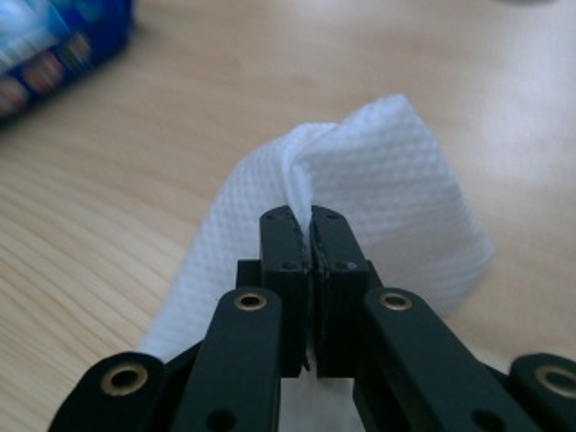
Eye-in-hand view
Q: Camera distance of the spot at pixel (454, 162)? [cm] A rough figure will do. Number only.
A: 18
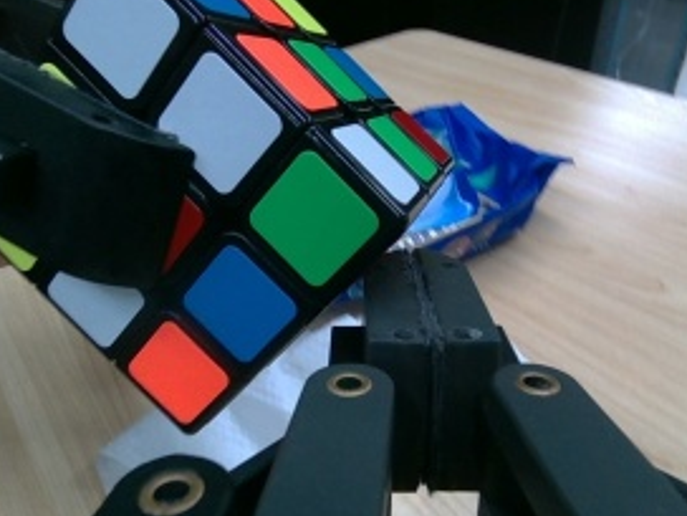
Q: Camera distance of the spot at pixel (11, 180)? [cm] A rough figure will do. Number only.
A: 7
